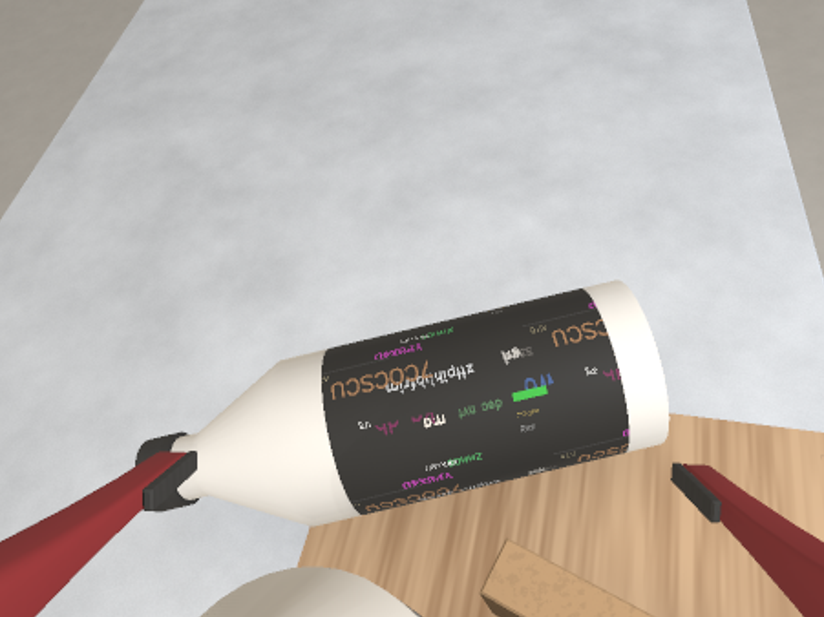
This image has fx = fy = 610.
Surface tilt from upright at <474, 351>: 86°
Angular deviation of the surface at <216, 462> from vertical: 51°
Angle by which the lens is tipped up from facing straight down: 36°
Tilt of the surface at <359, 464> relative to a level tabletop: 49°
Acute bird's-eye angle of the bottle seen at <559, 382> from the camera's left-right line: 8°
